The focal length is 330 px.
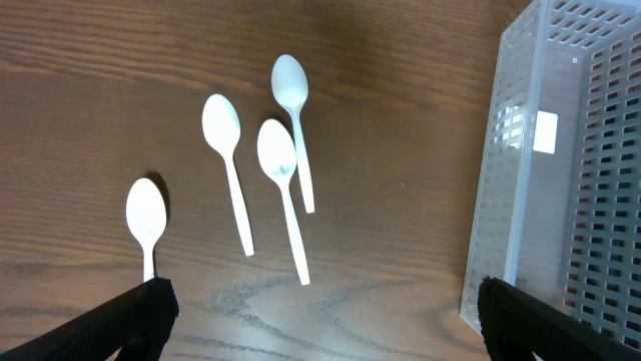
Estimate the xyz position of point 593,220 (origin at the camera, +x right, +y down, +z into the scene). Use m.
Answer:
(0.266, 0.038, 0.317)

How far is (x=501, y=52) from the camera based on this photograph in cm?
35.8

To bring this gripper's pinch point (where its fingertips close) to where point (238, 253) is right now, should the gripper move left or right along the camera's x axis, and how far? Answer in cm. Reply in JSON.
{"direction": "left", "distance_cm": 8.4}

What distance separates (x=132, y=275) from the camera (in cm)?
31.8

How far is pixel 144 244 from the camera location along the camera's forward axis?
1.042 feet

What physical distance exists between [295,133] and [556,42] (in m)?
0.307

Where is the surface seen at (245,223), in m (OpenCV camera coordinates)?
(-0.078, 0.042, 0.329)

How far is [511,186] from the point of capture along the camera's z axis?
281mm

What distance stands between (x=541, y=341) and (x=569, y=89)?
1.294 ft

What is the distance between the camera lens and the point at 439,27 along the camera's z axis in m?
0.362

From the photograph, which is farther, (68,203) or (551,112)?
(551,112)

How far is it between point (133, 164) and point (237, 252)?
13.8 centimetres

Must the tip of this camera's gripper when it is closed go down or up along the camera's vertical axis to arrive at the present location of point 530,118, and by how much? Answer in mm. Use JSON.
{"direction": "up", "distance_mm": 86}

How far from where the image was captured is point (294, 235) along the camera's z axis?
332mm

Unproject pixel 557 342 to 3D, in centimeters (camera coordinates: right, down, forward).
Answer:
(4.6, 3.2, 6.3)

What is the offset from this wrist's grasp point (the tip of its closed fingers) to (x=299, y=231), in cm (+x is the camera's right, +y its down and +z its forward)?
(-2.3, 1.7, 23.8)

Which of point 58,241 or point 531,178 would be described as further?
point 531,178

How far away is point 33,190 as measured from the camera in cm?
31.9

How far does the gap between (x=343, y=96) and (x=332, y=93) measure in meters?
0.012

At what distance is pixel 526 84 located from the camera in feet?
0.931

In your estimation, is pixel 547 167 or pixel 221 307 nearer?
pixel 221 307

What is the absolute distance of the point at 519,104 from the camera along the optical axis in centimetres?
29.2

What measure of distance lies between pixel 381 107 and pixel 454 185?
0.114 meters

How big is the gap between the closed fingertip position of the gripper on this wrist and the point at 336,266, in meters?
0.244
